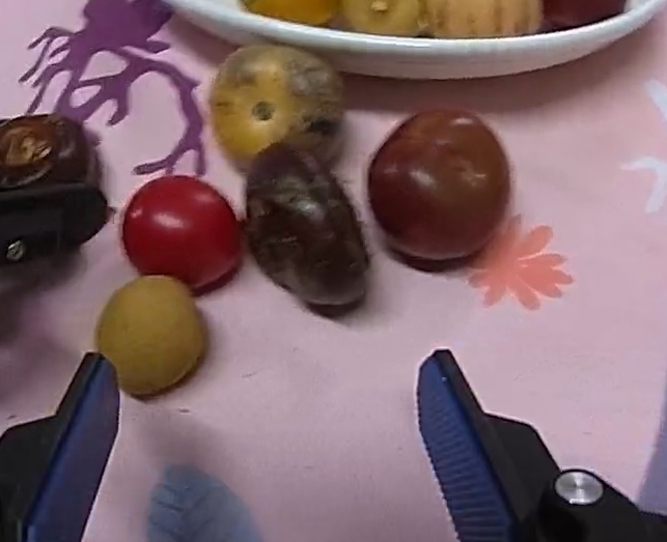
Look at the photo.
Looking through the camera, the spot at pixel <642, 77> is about 0.220m away.
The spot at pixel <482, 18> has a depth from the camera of 0.188m.
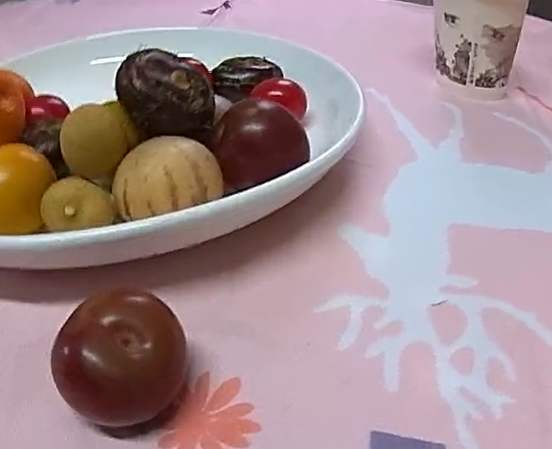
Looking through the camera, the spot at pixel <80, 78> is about 0.337m away.
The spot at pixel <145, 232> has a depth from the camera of 0.164m.
